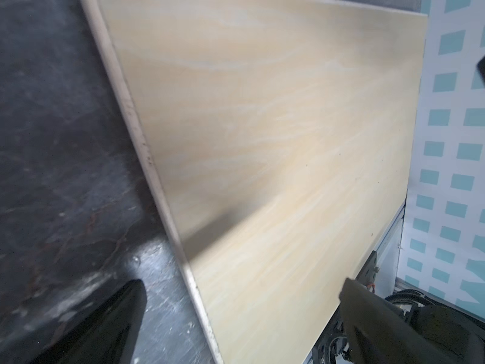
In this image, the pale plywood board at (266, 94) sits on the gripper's right.
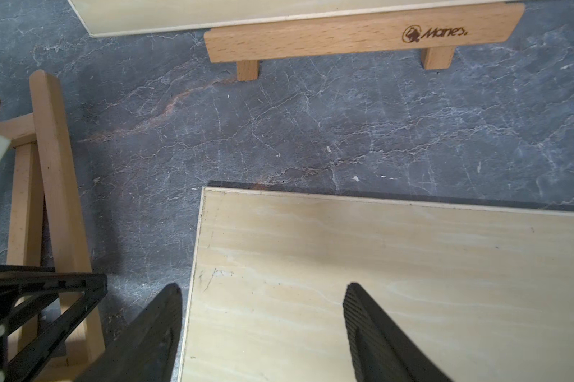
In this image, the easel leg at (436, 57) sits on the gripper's right.
